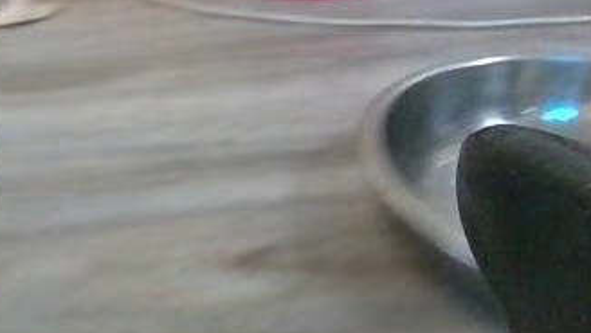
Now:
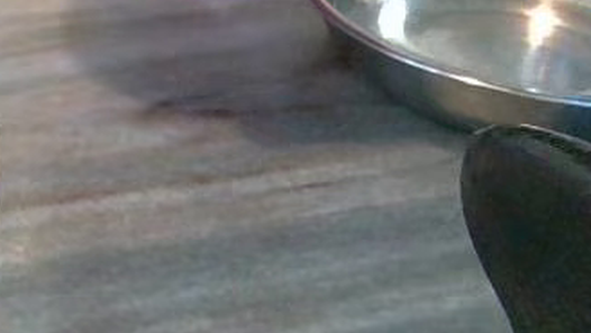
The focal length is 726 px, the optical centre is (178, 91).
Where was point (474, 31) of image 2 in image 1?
hidden
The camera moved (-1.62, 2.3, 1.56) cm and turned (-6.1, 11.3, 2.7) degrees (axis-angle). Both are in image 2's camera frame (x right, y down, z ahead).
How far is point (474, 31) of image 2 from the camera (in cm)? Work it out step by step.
In image 1: hidden, so can't triangulate
Estimated depth ≈ 26.4 cm
